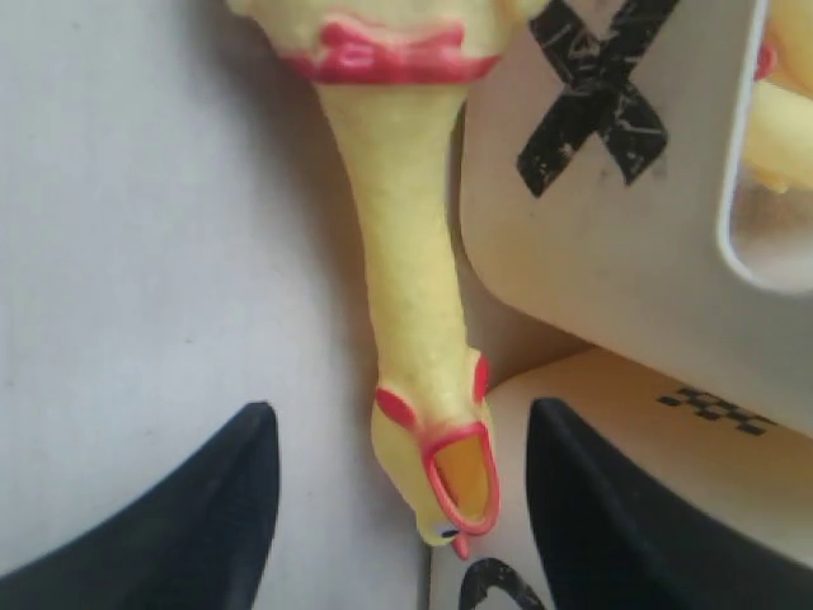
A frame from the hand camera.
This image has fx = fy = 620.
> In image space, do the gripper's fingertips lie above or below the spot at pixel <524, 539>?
In the image, the gripper's fingertips are above the spot at pixel <524, 539>.
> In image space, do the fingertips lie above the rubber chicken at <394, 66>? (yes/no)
No.
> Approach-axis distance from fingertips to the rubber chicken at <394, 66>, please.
Around 0.036 metres to go.
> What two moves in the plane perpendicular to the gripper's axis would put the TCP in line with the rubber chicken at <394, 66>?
Move the gripper 0.001 metres left and 0.067 metres up.
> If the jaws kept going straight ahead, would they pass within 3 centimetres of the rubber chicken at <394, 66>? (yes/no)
No
